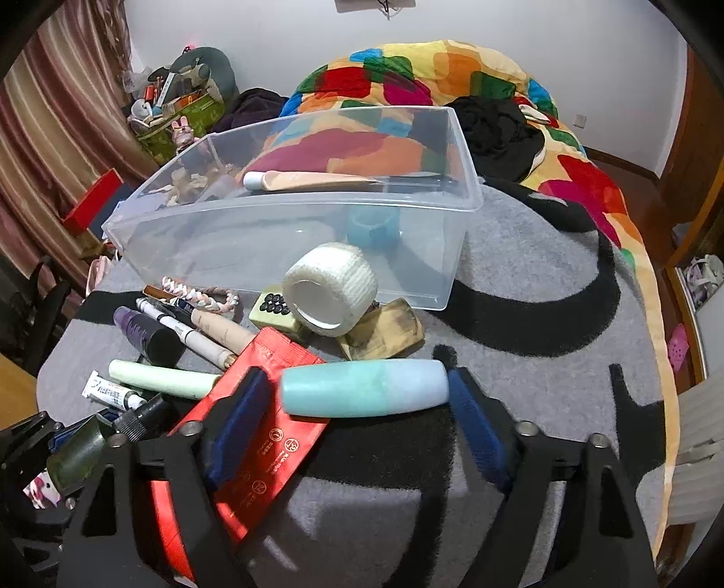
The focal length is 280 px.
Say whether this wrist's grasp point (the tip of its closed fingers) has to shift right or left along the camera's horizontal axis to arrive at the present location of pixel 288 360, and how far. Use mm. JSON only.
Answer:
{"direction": "left", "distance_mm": 33}

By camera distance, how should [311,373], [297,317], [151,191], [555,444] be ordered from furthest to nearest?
[151,191] → [297,317] → [311,373] → [555,444]

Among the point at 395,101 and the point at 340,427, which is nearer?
the point at 340,427

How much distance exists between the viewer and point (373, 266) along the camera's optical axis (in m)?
0.134

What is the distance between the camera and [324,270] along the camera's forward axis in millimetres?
110

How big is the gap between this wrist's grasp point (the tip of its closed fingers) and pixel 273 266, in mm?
76

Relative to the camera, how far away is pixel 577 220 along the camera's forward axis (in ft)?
0.540

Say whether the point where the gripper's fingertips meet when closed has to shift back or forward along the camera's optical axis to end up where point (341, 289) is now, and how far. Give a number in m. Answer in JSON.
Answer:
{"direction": "back", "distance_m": 0.020}

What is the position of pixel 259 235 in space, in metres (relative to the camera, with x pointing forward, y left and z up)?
(0.131, 0.048, 0.032)

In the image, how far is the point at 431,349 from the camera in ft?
0.452

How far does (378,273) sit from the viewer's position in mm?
137

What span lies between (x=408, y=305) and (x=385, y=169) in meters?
0.164

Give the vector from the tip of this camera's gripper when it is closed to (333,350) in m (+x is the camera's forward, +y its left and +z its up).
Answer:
(0.015, 0.013, 0.011)

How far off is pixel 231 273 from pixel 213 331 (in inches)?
1.54

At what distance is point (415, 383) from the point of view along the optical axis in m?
0.107

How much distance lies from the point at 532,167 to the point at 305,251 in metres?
0.516

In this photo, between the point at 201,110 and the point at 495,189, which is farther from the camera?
the point at 201,110

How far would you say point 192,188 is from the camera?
0.238m

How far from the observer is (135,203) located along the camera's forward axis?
0.172m

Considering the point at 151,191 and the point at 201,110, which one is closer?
the point at 151,191

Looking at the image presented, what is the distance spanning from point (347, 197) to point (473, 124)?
0.567 m

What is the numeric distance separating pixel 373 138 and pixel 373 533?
0.275m

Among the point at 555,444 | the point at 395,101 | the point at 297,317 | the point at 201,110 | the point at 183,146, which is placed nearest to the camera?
the point at 555,444

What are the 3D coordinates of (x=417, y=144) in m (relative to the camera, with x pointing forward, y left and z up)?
(0.216, -0.055, 0.138)

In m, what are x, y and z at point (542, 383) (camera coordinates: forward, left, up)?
(0.116, -0.096, -0.043)

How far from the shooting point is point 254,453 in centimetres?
9.8

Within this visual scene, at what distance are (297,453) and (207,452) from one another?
47 millimetres
